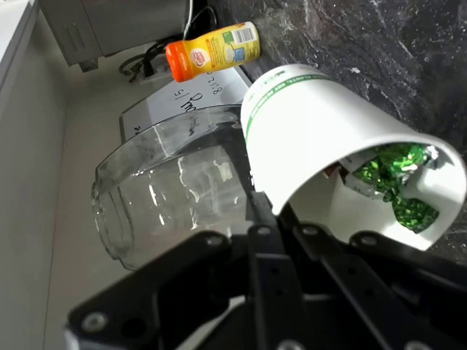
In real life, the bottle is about 6.6 inches long.
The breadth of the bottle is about 2.6 inches.
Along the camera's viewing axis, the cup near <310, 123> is 5.8 inches out.
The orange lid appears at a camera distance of 25.7 inches.
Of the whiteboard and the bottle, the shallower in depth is the bottle.
